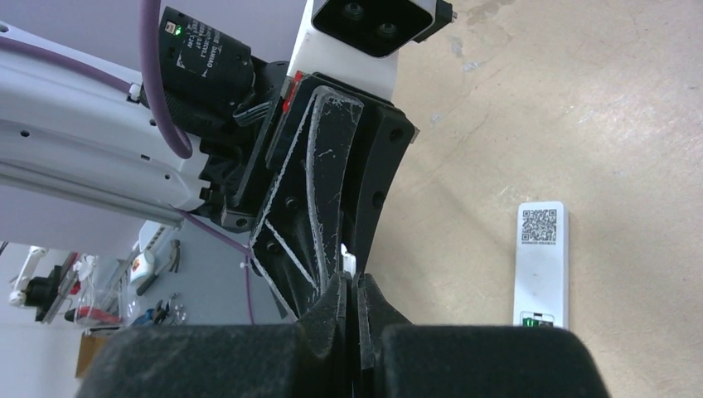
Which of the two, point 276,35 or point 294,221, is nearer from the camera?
point 294,221

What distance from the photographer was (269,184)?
19.5cm

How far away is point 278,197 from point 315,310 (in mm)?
97

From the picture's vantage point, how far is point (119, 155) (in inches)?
12.48

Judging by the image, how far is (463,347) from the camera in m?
0.033

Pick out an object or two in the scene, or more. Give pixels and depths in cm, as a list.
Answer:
- remote control (540, 264): 27.7 cm

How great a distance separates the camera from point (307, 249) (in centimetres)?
17.8

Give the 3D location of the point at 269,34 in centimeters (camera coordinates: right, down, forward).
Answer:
(-15.6, -29.6, 62.5)

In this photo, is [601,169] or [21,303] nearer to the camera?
[601,169]

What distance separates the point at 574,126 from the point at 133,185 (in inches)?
16.44

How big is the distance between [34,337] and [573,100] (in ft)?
8.940

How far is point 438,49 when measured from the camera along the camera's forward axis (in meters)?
0.434

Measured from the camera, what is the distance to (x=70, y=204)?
781 millimetres

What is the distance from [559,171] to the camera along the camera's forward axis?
0.307 m

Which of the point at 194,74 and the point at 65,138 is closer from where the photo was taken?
the point at 194,74

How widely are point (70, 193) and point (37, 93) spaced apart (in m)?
0.446

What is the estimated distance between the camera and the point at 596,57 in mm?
313

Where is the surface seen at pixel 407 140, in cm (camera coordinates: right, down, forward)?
(2.4, -3.2, 18.0)
